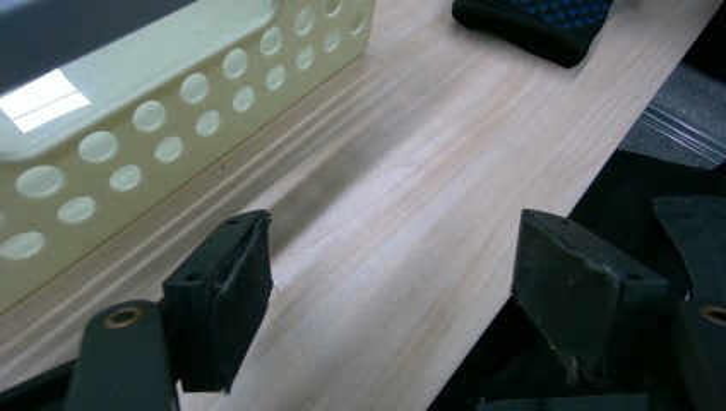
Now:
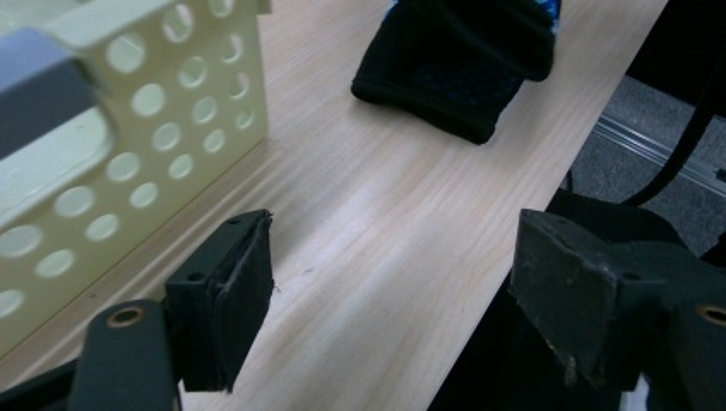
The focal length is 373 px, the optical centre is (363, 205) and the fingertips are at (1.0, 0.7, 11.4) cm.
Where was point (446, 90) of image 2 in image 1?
[542, 13]
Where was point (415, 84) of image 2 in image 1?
[513, 6]
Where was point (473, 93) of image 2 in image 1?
[568, 17]
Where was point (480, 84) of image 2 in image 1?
[575, 9]
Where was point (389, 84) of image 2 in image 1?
[491, 3]
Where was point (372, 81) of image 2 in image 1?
[474, 1]
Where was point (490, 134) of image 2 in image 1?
[581, 58]
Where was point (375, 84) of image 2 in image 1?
[478, 3]
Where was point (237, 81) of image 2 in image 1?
out of view
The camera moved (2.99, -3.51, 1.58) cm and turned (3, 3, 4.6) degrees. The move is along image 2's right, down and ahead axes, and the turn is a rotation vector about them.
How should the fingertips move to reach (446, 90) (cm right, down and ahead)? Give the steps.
Match in image 1: (542, 13)
Lens distortion: small
With the camera's turn undone = (542, 13) rotated by (-3, -3, -4.6) degrees = (500, 29)
Shift in y = 29 − 90 = -61 px
Pixels from centre = 29 − 205 = -176 px
Depth = (focal length × move down − pixels from centre × move ahead) / shift = (373 × (-3.51) − (-176) × 1.58) / (-61) = (-1309.23 − (-278.08)) / (-61) = -1031.15 / (-61) = 16.9 cm
Right of the camera = (x − centre x) × depth / focal length = (446 − 363) × 16.9 / 373 = 3.8 cm
Down from the camera = (y − centre y) × depth / focal length = (90 − 205) × 16.9 / 373 = -5.2 cm
From the fingertips = (right, down, depth) − fingertips = (3.8, -5.2, 16.9) − (1.0, 0.7, 11.4) = (2.8, -5.9, 5.5) cm
Between the fingers? no
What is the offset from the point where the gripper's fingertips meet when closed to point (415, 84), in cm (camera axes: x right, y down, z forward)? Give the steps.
Match in image 1: (513, 6)
Lens distortion: small
With the camera's turn undone = (513, 6) rotated by (-3, -3, -4.6) degrees = (472, 24)
Shift in y = 24 − 84 = -60 px
Pixels from centre = 24 − 205 = -181 px
Depth = (focal length × move down − pixels from centre × move ahead) / shift = (373 × (-3.51) − (-181) × 1.58) / (-60) = (-1309.23 − (-285.98)) / (-60) = -1023.25 / (-60) = 17.1 cm
Right of the camera = (x − centre x) × depth / focal length = (415 − 363) × 17.1 / 373 = 2.4 cm
Down from the camera = (y − centre y) × depth / focal length = (84 − 205) × 17.1 / 373 = -5.5 cm
From the fingertips = (right, down, depth) − fingertips = (2.4, -5.5, 17.1) − (1.0, 0.7, 11.4) = (1.4, -6.2, 5.7) cm
Between the fingers? no
